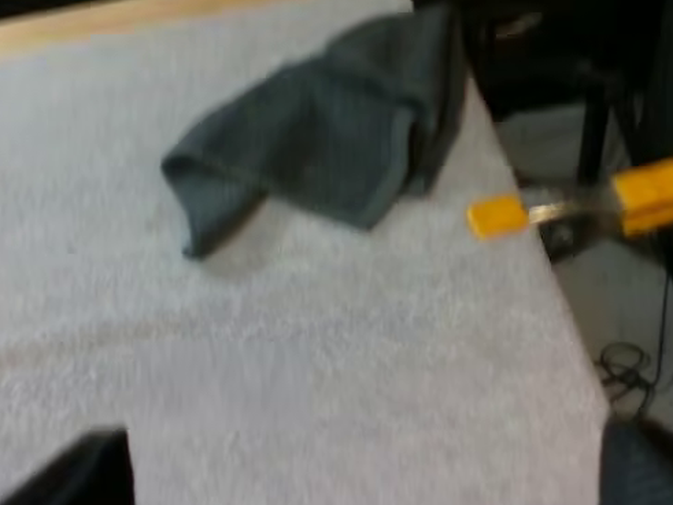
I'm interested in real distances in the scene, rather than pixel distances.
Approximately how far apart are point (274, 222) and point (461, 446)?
172 mm

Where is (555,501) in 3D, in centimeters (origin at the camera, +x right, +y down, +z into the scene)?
(9.5, 10.8, 36.8)

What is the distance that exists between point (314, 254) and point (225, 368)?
8.2cm

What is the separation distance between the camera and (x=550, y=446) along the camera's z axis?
1.260ft

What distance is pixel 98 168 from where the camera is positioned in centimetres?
54.0

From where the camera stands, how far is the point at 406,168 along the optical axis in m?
0.48

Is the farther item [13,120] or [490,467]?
[13,120]

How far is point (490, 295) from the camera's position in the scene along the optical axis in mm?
436

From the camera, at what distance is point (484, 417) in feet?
1.30

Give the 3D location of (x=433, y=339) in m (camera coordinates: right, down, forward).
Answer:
(0.049, 0.044, 0.425)

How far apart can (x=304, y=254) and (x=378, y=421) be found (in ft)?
0.36

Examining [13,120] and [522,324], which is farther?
[13,120]

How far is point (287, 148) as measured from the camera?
0.51 metres

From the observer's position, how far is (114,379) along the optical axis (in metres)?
0.44

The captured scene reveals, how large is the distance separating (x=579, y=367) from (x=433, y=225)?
112mm

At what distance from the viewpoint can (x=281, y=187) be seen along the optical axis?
1.603ft

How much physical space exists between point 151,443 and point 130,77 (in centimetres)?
29.0

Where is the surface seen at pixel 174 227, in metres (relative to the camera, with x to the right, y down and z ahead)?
(-0.097, -0.015, 0.499)

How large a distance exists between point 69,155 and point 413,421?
299mm

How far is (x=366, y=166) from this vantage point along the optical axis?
19.21 inches
